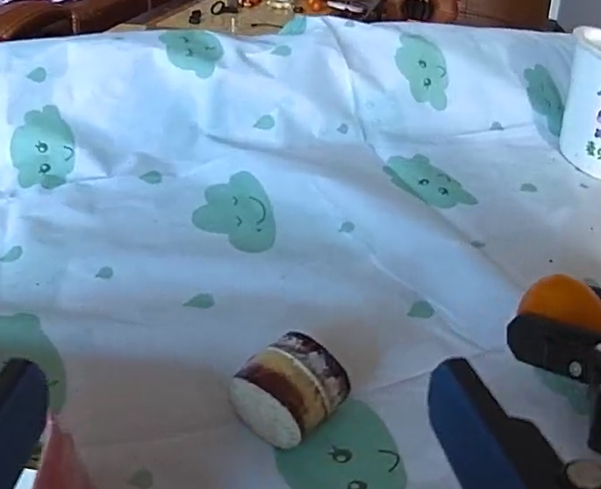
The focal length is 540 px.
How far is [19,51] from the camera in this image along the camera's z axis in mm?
320

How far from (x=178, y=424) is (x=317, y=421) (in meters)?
0.05

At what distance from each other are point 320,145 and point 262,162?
54mm

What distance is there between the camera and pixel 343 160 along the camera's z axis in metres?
0.34

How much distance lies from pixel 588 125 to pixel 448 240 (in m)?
0.18

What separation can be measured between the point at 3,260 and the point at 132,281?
73 mm

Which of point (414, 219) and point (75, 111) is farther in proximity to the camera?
point (75, 111)

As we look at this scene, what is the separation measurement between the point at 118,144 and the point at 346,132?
155 millimetres

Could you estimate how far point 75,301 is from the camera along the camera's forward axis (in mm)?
227

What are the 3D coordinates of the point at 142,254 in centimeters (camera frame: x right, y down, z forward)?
(-7.8, 0.5, 25.9)

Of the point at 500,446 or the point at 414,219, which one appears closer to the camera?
the point at 500,446

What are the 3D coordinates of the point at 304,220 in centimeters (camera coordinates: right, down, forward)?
(0.2, -1.3, 28.9)

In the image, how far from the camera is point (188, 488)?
0.17m

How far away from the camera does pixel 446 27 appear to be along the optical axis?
1.378 feet

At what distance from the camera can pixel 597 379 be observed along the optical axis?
138 millimetres

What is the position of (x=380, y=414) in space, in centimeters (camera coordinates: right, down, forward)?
(3.1, 6.5, 19.7)

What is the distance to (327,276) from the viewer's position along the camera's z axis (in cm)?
25.7

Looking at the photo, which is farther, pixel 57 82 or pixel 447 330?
pixel 57 82

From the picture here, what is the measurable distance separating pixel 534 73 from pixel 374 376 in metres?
0.34

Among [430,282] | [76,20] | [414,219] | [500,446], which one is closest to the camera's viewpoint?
[500,446]

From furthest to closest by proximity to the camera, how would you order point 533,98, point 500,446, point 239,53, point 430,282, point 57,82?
point 533,98, point 239,53, point 57,82, point 430,282, point 500,446

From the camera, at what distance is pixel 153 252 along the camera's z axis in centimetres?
26.1

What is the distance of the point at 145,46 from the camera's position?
0.34 meters
